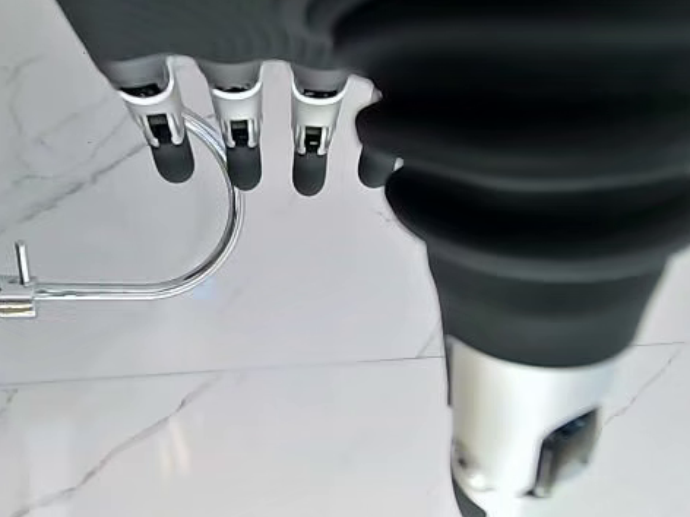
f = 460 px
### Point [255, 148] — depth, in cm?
Point [255, 148] sits about 16.6 cm away.

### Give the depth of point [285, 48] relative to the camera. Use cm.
It's roughly 7.4 cm from the lens.

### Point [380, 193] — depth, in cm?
Estimated at 73.8 cm.

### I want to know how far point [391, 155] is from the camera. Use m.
About 0.069 m.

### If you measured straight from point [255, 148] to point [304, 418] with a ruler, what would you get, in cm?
Estimated: 62.4 cm.

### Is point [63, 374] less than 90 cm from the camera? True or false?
true

